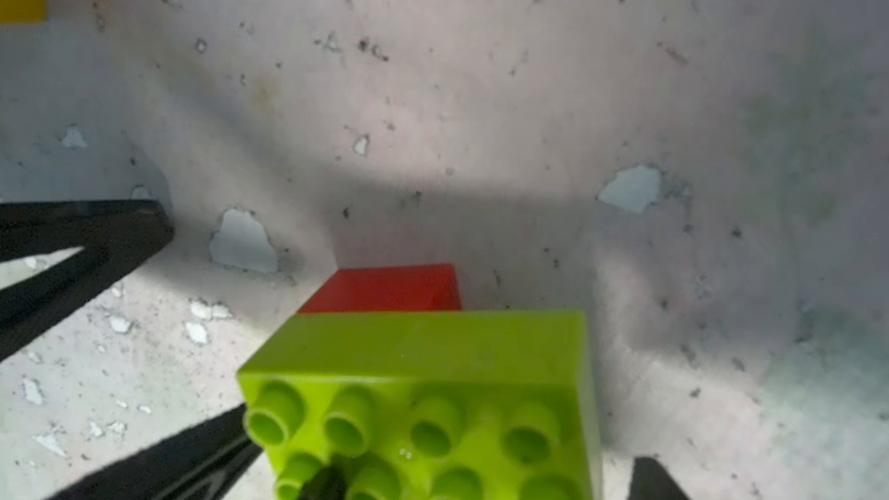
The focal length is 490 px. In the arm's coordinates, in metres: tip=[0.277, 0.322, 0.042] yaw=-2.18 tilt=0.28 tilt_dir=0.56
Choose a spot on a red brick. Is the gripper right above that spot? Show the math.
Red brick: at (388, 287)
Spot straight below the gripper: (479, 479)
Offset right in the image: about -0.027 m
Offset up in the image: about 0.023 m
Image right, in the arm's axes = (cos(yaw), sin(yaw)) = (cos(-2.18), sin(-2.18)) = (-0.572, -0.820)
Image up, in the arm's axes = (-sin(yaw), cos(yaw)) = (0.820, -0.572)
Move = offset right * image right + offset up * image up = -0.027 * (-0.572, -0.820) + 0.023 * (0.820, -0.572) = (0.034, 0.009) m
Target = tip + move = (0.277, 0.322) + (0.034, 0.009) = (0.311, 0.331) m
Length of the move = sqrt(0.034^2 + 0.009^2) = 0.035 m
Lined up (within 0.02 m)? 0.035 >= 0.02, so no
